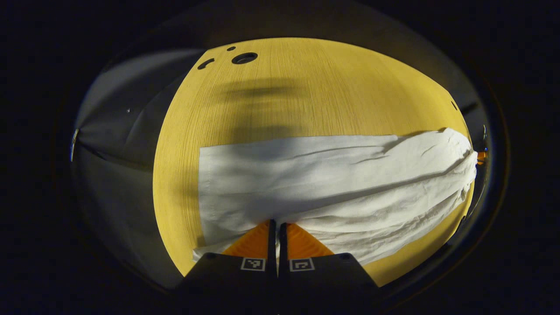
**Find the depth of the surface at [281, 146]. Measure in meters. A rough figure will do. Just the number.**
0.15

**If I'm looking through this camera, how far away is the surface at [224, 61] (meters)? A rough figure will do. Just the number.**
0.19

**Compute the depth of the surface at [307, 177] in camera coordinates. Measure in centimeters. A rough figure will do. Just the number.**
14

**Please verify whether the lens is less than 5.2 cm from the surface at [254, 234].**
No.

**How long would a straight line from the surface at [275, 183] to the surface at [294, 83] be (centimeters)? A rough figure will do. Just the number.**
16

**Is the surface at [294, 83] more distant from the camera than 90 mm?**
Yes.

